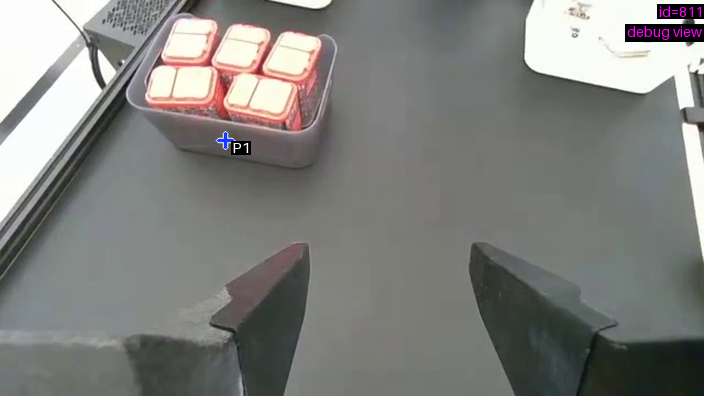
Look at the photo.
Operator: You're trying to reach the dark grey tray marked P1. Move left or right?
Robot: Left
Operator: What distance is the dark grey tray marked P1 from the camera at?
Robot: 37.6cm
